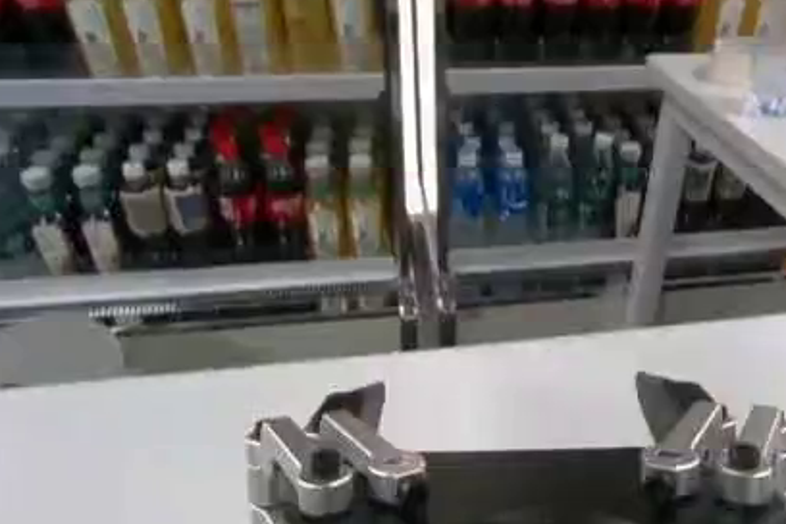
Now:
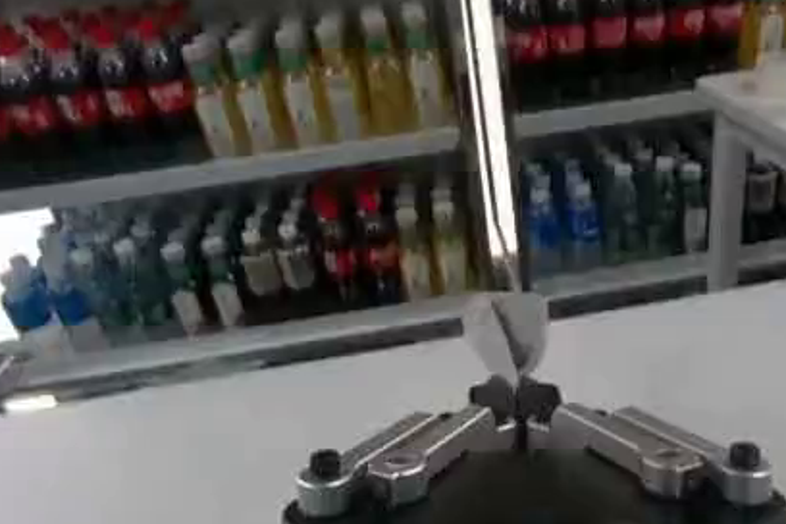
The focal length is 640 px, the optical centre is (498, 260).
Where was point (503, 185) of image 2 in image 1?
[428, 139]
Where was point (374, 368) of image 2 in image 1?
[213, 397]
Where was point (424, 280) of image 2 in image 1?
[333, 238]
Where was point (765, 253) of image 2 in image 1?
[693, 245]
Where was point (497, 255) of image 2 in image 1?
[415, 213]
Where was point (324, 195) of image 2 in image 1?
[225, 131]
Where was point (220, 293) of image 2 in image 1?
[92, 230]
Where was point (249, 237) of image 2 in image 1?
[131, 170]
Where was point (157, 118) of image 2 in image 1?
[15, 15]
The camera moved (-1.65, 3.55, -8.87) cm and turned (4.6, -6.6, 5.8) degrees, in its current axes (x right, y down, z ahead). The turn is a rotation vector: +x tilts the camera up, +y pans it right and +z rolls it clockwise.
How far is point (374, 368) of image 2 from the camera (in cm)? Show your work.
Same point in image 1: (213, 397)
Lens distortion: small
Corrected for the turn = (213, 397) rotated by (-4.6, 6.6, -5.8) degrees = (309, 469)
Shift in y = 469 - 368 = 101 px
Pixels from centre = 469 - 260 = 209 px
Depth = (focal length · move down - pixels from centre · move ahead) / shift = (640 · 3.55 - 209 · (-8.87)) / 101 = (2272 - (-1853.83)) / 101 = 4125.83 / 101 = 40.8 cm
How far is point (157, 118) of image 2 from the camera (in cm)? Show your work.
Same point in image 1: (15, 15)
Lens distortion: too large to triangulate
Depth ≈ 107.0 cm
